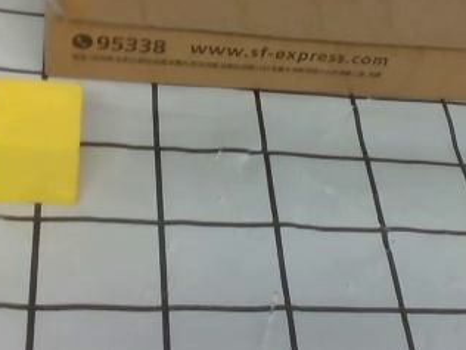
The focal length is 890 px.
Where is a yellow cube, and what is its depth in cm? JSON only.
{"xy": [31, 127], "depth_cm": 34.1}
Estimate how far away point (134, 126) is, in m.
0.40
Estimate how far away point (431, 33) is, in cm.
41.3
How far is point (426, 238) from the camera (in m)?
0.40
